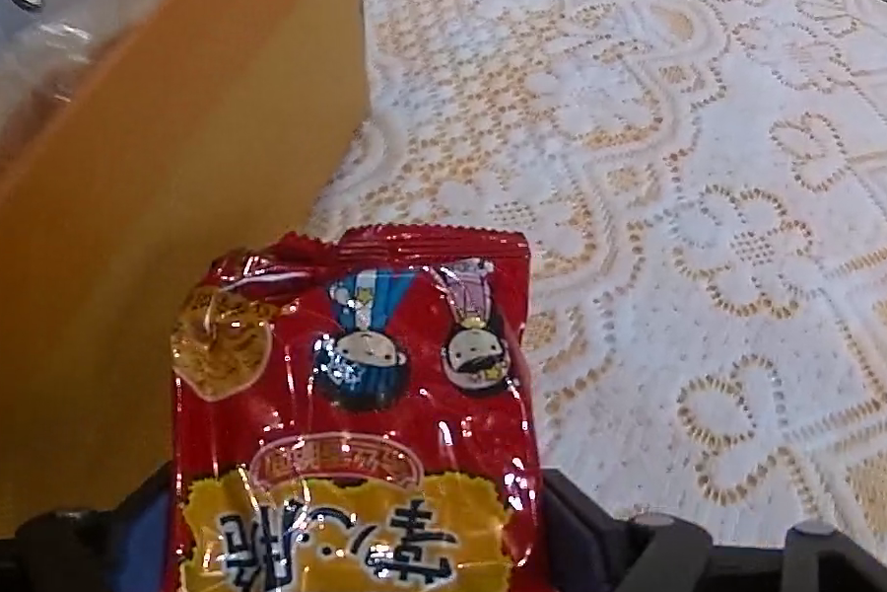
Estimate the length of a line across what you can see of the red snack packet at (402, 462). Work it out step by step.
Real span ≈ 5.9 cm
Opposite edges: (176, 466), (537, 460)
Span in pixels = √((537 - 176)² + (466 - 460)²) = 361 px
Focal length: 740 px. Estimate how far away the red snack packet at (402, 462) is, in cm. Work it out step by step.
Depth = focal length × real span / span in pixels = 740 × 5.9 / 361 = 12.1 cm
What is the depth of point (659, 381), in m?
0.215
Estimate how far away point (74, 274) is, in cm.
14.8
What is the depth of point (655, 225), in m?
0.251
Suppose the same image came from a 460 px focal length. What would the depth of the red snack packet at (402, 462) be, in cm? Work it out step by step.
Depth = focal length × real span / span in pixels = 460 × 5.9 / 361 = 7.5 cm
